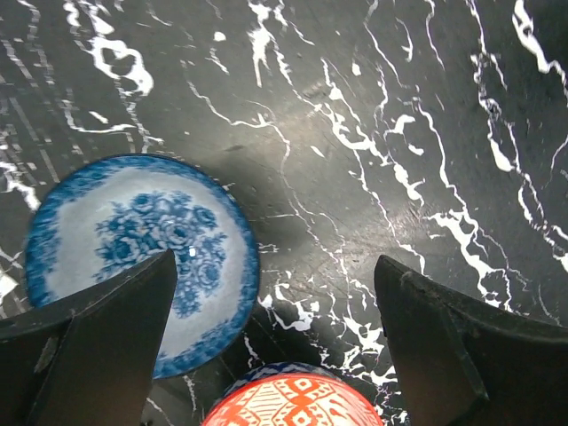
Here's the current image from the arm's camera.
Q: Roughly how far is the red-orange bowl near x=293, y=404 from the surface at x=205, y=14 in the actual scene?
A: 0.235 m
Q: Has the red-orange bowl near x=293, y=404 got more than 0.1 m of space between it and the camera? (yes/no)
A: yes
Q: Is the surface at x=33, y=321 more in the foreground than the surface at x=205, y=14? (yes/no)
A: yes
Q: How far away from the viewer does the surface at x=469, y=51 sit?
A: 0.234 m
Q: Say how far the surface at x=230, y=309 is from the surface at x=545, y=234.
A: 0.237 m
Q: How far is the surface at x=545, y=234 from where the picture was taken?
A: 0.256 m
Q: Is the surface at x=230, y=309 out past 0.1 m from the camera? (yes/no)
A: yes
